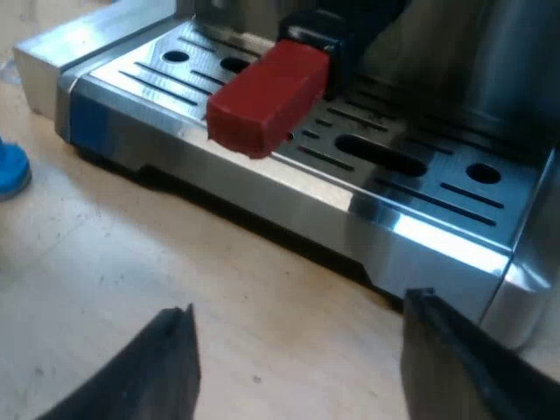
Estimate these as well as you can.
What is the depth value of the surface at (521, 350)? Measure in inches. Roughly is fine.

11 inches

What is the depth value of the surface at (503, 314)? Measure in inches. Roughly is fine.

10 inches

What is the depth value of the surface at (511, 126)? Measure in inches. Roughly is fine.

13 inches

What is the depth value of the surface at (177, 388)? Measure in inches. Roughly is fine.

4 inches

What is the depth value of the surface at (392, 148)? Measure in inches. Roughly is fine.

12 inches

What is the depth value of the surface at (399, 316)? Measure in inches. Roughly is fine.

12 inches

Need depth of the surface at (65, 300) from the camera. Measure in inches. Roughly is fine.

11 inches

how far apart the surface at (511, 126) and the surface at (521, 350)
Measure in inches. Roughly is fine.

6 inches

